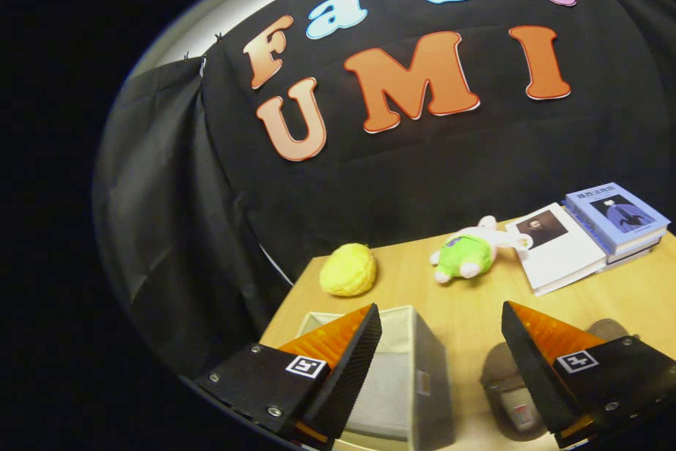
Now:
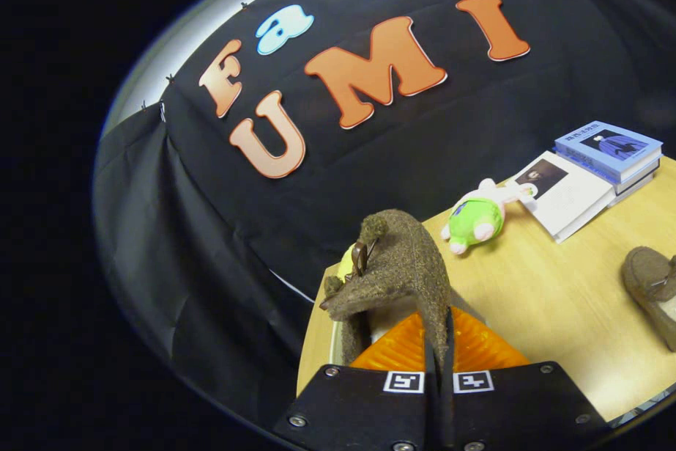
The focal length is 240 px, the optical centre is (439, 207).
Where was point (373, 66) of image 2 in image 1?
[410, 77]
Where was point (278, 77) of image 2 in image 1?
[318, 64]
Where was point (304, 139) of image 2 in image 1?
[326, 131]
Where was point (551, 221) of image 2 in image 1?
[535, 275]
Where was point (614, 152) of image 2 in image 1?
[618, 222]
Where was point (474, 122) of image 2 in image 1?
[495, 156]
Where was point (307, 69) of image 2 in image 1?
[347, 64]
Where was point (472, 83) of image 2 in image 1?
[502, 117]
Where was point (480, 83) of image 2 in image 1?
[510, 118]
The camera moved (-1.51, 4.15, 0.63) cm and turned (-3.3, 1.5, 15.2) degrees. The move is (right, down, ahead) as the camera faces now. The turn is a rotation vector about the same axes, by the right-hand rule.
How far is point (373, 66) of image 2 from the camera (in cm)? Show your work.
Match in image 1: (410, 77)
Lens distortion: too large to triangulate
Depth by eye ~ 56.9 cm
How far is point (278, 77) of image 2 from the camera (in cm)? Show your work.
Match in image 1: (318, 64)
Lens distortion: too large to triangulate
Depth by eye ~ 53.9 cm
